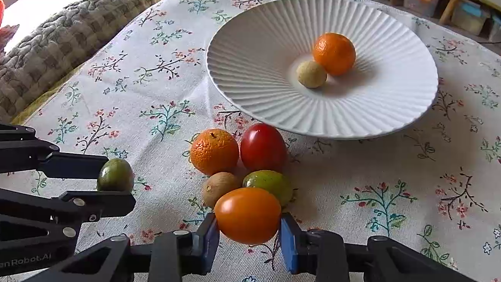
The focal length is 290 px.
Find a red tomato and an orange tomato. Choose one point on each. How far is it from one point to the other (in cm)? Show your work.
Red tomato: at (262, 146), depth ≈ 19.6 cm
Orange tomato: at (247, 214), depth ≈ 13.2 cm
Difference in the image plane ≈ 3.5 cm
Depth difference = 19.6 - 13.2 = 6.4 cm
Distance = sqrt(difference in the image plane^2 + depth difference^2) = sqrt(3.5^2 + 6.4^2) = 7.3 cm
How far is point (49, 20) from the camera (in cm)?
33.4
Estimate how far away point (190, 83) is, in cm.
28.0
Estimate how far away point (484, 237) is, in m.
0.160
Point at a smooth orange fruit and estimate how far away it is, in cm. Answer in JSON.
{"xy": [332, 52], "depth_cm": 23.9}
